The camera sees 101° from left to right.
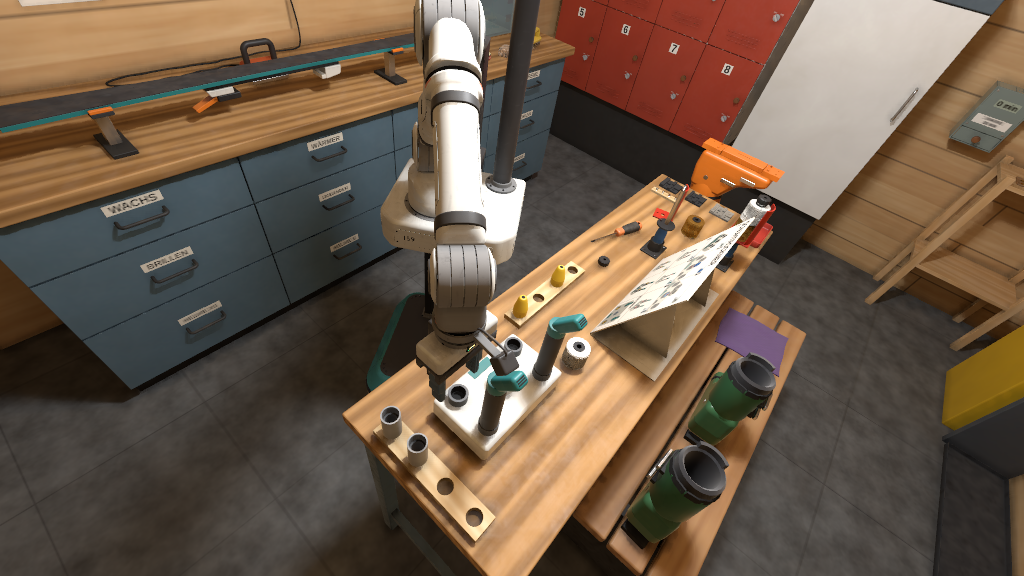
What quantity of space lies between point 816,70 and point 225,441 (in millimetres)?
3065

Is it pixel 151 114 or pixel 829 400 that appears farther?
pixel 829 400

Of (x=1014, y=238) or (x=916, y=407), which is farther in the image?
(x=1014, y=238)

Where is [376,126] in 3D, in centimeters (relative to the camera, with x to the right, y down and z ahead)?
(-53.5, -63.8, 168.7)

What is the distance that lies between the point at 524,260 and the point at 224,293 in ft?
4.682

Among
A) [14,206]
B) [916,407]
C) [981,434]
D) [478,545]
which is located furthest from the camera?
[916,407]

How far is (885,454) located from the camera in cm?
190.9

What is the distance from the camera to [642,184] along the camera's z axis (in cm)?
317.4

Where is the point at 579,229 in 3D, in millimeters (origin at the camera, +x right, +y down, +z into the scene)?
(426, -369, 2696)

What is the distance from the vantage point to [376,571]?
4.439 ft

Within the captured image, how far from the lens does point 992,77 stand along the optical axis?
6.806ft

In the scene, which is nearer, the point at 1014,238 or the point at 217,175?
the point at 217,175

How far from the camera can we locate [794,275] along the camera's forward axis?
2.694 m

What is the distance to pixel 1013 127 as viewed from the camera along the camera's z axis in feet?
6.637

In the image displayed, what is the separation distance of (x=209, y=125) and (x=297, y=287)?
71.6cm

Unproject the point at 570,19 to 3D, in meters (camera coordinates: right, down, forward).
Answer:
(0.392, -1.800, 2.865)

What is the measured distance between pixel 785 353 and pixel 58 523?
2.501m

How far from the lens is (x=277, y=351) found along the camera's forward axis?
1822 millimetres

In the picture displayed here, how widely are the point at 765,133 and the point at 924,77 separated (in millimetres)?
645

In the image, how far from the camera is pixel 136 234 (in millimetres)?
1256

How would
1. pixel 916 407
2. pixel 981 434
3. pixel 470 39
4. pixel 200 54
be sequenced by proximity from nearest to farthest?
pixel 470 39 < pixel 200 54 < pixel 981 434 < pixel 916 407

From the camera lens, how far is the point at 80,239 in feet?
3.804

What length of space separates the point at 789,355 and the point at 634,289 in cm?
84.7
